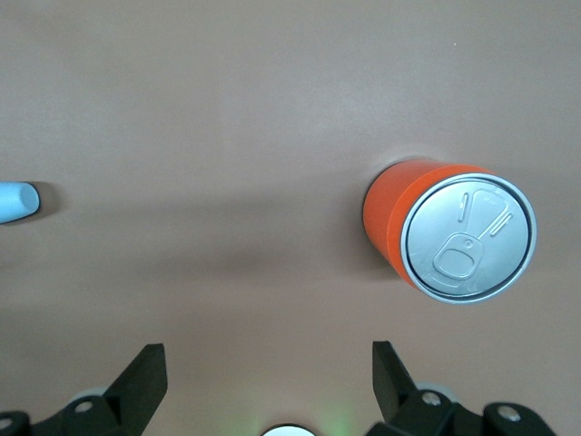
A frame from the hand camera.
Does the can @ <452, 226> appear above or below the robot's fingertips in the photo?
Above.

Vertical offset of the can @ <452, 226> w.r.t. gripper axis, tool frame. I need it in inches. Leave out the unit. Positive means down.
-0.8

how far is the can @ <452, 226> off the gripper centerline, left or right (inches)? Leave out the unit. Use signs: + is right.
+8.1

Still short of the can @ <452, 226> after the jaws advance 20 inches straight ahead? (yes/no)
No.

